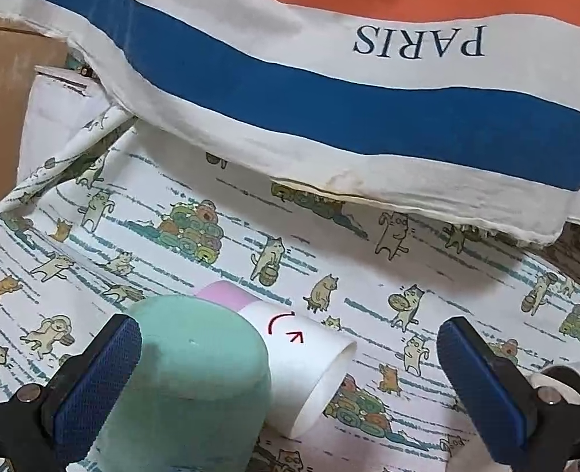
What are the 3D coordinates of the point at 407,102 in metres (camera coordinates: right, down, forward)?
(0.095, -0.106, 0.259)

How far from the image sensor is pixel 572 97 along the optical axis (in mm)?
192

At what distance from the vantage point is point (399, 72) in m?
0.270

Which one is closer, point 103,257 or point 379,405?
point 379,405

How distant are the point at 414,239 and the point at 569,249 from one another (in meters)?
0.309

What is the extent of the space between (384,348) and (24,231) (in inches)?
15.75

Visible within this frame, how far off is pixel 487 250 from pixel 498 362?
0.985ft

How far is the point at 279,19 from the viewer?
0.287m

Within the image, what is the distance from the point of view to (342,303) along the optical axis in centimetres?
36.8

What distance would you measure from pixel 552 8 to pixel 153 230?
1.488ft

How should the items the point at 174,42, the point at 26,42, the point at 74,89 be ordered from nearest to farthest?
the point at 174,42
the point at 74,89
the point at 26,42

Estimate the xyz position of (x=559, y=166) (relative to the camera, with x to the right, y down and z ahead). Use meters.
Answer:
(0.210, -0.050, 0.210)

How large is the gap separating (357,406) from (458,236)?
0.197 metres

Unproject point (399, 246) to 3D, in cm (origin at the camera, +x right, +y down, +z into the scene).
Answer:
(11.3, 1.1, 35.2)

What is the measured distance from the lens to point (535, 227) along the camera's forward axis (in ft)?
0.750

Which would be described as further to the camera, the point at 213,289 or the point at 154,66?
the point at 154,66

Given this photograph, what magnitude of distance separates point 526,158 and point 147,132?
36.0 cm

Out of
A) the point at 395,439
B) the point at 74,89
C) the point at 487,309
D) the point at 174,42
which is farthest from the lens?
the point at 74,89

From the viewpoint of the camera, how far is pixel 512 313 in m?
0.344

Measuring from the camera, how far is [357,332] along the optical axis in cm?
35.9

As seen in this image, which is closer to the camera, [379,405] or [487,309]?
[379,405]

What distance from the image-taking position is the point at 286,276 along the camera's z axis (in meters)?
0.372

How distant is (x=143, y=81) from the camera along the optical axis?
0.279m
